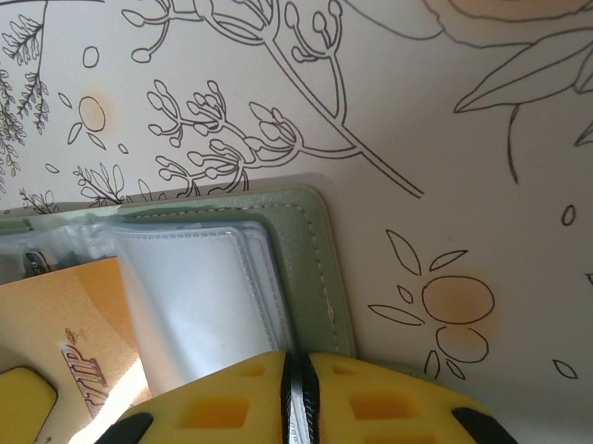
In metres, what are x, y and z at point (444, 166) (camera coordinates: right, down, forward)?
(0.025, -0.009, 0.065)

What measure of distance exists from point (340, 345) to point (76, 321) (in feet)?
0.263

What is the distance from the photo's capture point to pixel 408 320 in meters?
0.080

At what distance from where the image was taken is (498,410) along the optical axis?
0.079m

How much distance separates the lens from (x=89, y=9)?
84 mm

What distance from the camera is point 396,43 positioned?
61mm

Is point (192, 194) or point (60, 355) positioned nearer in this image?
point (192, 194)

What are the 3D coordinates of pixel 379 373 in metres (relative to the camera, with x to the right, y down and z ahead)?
(0.016, 0.029, 0.075)

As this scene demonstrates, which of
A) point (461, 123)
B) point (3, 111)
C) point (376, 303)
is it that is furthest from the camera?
point (3, 111)

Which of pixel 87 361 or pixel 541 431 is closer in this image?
pixel 541 431

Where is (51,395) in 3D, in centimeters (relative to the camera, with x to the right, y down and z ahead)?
(-7.9, 5.6, 12.5)

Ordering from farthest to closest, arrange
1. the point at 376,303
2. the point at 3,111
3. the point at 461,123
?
the point at 3,111 > the point at 376,303 > the point at 461,123

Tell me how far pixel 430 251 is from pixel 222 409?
48 millimetres

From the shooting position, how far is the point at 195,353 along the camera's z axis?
0.106 meters

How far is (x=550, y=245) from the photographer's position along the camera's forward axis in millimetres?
63

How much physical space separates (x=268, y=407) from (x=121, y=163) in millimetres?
70

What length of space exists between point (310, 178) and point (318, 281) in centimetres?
2.2

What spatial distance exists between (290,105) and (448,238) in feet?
0.123

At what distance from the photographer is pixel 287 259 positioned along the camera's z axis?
83 mm

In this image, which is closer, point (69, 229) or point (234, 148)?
point (234, 148)

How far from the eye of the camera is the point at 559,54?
2.07 inches

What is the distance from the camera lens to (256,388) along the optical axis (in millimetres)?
71
